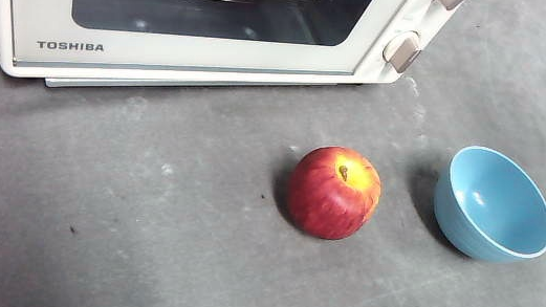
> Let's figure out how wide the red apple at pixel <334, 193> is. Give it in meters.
About 0.071 m, judging by the image.
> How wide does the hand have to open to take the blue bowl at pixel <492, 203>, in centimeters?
Something like 11.4 cm.
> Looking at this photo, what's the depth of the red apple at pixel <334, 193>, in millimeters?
Roughly 363 mm.
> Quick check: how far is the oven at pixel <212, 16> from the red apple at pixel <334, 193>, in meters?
Around 0.160 m, point to point.
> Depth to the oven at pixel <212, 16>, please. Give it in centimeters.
Around 35.5 cm.
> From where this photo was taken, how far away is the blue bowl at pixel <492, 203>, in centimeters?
It's roughly 51.3 cm from the lens.
